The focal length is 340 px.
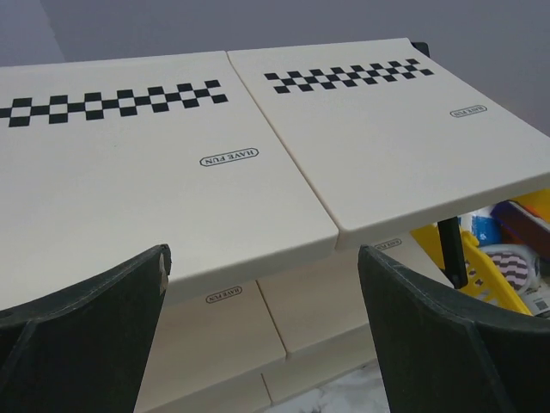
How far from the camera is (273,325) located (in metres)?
0.365

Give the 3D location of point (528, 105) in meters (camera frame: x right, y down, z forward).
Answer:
(0.536, -0.224, 0.708)

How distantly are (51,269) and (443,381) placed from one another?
0.568 ft

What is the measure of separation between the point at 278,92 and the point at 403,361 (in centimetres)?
25.6

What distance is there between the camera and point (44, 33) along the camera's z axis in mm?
507

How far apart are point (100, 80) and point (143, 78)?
0.034 meters

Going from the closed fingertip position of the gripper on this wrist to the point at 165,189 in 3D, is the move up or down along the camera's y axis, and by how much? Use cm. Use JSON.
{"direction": "up", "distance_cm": 3.2}

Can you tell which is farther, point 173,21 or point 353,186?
point 173,21

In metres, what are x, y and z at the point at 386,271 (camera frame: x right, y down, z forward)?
(0.036, 0.020, 0.112)

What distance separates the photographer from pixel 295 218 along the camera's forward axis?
20.1cm

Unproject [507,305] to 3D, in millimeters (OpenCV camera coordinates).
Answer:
(285, 117, 412)

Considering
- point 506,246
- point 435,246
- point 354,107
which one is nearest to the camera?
point 354,107

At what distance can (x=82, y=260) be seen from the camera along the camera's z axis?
16.9 centimetres

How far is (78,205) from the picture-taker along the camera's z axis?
194 millimetres

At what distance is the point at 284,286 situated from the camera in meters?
0.399

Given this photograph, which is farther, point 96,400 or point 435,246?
point 435,246

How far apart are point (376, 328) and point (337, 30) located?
568mm

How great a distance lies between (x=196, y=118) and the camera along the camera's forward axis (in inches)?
10.41

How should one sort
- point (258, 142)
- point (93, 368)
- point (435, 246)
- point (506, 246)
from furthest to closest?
1. point (506, 246)
2. point (435, 246)
3. point (258, 142)
4. point (93, 368)

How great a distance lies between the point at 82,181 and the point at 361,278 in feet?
0.576

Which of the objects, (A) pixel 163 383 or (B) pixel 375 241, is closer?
(B) pixel 375 241

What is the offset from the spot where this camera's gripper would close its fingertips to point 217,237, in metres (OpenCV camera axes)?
(-0.026, -0.004, 0.037)

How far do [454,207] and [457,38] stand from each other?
511 mm

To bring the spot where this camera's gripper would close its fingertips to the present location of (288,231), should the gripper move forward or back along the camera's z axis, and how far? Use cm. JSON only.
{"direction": "forward", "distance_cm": 4.5}

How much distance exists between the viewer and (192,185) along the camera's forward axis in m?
0.213

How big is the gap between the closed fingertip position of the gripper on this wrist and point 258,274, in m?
0.046

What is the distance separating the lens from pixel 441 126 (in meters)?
0.290
